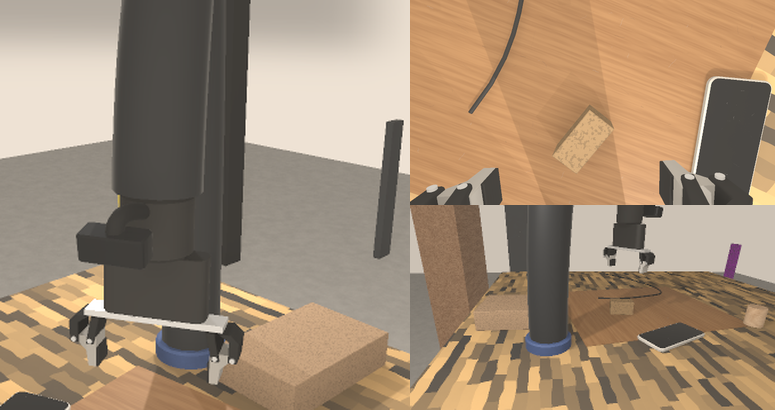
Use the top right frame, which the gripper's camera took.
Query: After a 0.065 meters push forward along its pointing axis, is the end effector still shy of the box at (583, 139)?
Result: yes
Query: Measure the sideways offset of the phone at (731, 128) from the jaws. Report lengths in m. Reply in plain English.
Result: For the fingers to line up with the phone at (731, 128), the hand should shift 0.168 meters right.
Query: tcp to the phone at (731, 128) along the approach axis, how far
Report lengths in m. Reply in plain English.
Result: The remaining forward travel before the fingers are even with the phone at (731, 128) is 0.114 meters.
